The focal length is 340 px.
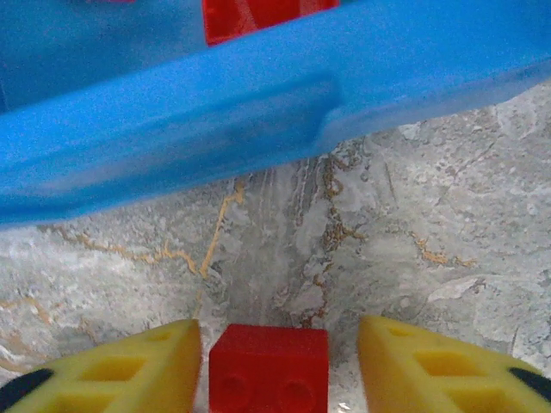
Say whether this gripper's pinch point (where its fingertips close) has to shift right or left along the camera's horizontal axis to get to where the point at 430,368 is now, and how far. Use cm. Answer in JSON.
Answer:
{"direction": "right", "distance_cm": 3.2}

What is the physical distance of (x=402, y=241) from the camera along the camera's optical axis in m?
0.10

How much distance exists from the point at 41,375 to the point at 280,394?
52mm

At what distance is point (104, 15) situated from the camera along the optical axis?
0.11m

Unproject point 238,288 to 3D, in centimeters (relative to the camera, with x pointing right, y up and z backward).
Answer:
(-1.2, -2.6, -10.6)

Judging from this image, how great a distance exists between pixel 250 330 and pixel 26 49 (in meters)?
0.12

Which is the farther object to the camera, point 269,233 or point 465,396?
point 269,233

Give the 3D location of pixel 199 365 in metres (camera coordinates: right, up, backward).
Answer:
(-0.021, -0.044, -0.092)

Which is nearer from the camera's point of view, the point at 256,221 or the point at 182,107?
the point at 182,107

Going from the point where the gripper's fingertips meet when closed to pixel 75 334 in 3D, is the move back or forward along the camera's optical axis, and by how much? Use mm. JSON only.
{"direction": "forward", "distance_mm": 21}

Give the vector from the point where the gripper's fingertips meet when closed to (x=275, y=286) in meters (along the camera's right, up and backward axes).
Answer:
(-0.002, 0.010, -0.012)

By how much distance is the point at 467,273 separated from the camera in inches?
3.83

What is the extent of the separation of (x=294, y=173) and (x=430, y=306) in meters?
0.06

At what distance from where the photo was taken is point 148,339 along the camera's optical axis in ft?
0.25

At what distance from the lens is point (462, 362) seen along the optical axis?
0.225ft

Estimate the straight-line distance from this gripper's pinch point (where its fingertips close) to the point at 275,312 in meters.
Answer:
0.01

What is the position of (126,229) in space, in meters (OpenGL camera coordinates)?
(-0.050, -0.007, -0.111)

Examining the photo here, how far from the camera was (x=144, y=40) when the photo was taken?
105mm

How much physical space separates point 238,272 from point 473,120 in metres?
0.08

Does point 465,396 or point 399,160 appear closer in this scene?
point 465,396

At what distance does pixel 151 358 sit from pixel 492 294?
0.304 feet

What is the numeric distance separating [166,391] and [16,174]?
0.05 meters

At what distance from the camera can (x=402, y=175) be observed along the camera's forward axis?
99 millimetres

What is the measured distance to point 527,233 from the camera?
0.10 m

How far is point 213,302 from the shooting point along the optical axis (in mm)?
108
